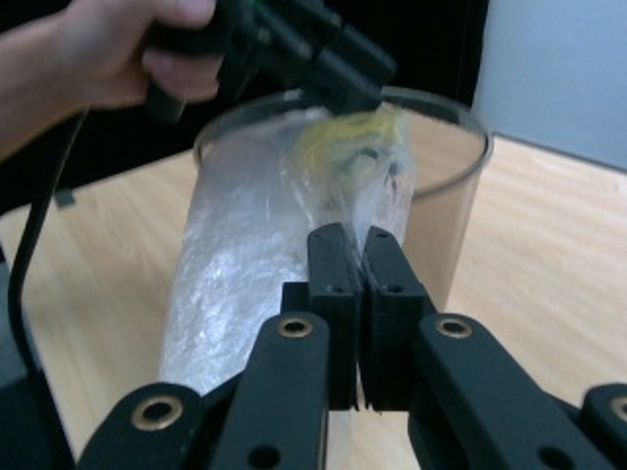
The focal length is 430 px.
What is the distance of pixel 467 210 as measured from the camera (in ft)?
0.73

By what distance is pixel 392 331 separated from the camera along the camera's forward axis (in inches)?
3.04

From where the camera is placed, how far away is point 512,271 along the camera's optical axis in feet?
1.22

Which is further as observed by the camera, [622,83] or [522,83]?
[522,83]

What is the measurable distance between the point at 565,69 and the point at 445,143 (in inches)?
66.21

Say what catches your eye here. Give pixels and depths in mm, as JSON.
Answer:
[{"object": "container", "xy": [453, 196], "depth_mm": 196}]

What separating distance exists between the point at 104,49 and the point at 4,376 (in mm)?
1197

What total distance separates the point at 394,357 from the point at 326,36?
221 millimetres

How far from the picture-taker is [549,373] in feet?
0.94

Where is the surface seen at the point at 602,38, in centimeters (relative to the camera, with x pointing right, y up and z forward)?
(101.2, 69.0, 148.5)

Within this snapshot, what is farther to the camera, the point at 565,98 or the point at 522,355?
the point at 565,98

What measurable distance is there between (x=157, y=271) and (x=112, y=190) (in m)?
0.20

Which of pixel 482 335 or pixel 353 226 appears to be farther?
pixel 353 226

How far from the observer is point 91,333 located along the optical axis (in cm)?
33.8

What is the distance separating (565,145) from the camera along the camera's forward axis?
1.74 meters

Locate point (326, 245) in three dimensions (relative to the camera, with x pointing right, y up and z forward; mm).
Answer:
(3, -2, 100)

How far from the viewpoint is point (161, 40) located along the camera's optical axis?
0.778ft

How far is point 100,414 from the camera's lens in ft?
0.92
